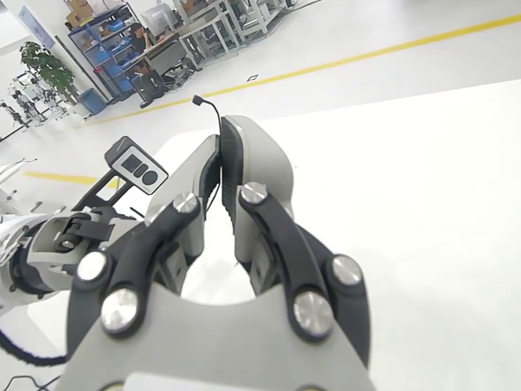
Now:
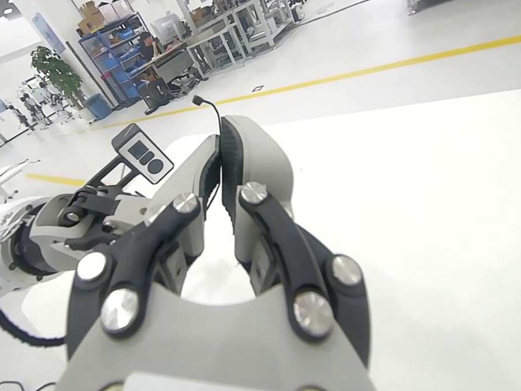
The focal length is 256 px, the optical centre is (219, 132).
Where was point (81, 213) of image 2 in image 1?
[76, 240]
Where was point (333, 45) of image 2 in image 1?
[327, 30]
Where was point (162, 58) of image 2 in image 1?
[155, 50]
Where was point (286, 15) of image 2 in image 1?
[278, 1]
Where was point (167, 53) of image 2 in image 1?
[159, 44]
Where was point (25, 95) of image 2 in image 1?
[17, 92]
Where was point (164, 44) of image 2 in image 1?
[156, 34]
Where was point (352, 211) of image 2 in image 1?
[347, 209]
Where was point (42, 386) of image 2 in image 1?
[54, 378]
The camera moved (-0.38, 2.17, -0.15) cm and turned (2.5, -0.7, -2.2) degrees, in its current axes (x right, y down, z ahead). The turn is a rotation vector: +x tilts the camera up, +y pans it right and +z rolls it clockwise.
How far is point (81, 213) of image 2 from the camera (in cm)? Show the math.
Match in image 1: (76, 240)
Lens distortion: small
Corrected for the turn = (76, 240) rotated by (-2.5, 0.7, 2.2) degrees = (73, 247)
Shift in y = 247 - 213 = 34 px
Pixels from centre = 247 - 132 = 115 px
Depth = (focal length * move down - pixels from centre * move ahead) / shift = (256 * 2.17 - 115 * (-0.15)) / 34 = (555.52 - (-17.25)) / 34 = 572.77 / 34 = 16.8 cm
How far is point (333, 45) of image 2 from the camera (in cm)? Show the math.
Match in image 1: (327, 30)
Lens distortion: small
Corrected for the turn = (327, 30) rotated by (-2.5, 0.7, 2.2) degrees = (333, 46)
Shift in y = 46 - 45 = 1 px, too small to triangulate
Estimated depth ~ 297.3 cm
